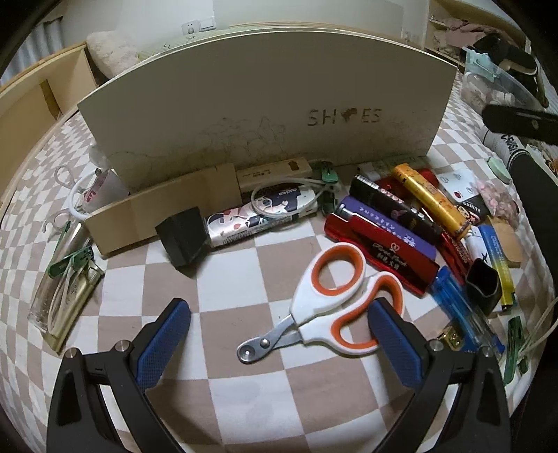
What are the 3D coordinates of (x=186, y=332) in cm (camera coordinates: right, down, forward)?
(-5.0, 5.2, 10.2)

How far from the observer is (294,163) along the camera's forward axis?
0.153 meters

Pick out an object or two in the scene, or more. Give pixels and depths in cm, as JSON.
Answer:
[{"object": "long tan cardboard box", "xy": [164, 209], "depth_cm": 13.1}, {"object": "small black cube", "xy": [184, 235], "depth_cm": 11.6}, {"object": "checked bed cover", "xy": [244, 394], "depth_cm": 8.4}, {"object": "shoe box", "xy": [265, 115], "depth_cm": 12.3}]

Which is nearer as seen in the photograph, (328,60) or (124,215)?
(328,60)

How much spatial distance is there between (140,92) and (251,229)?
0.113 m

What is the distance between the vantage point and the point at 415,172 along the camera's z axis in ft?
0.469

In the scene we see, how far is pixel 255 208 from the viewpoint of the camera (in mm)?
138

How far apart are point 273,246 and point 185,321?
7.0 cm

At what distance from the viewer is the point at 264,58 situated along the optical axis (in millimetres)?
89

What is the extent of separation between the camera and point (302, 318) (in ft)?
0.345

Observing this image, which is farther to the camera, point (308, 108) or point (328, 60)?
point (308, 108)

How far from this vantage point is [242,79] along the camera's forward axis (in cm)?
9.8

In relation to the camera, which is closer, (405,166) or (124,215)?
(124,215)

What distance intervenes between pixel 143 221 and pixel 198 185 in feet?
0.155

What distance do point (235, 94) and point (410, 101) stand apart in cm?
14.1

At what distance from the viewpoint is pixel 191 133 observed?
4.69 inches

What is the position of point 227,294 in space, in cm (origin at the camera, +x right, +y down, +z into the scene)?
(-2.8, 3.2, 11.6)

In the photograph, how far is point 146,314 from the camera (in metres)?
0.107
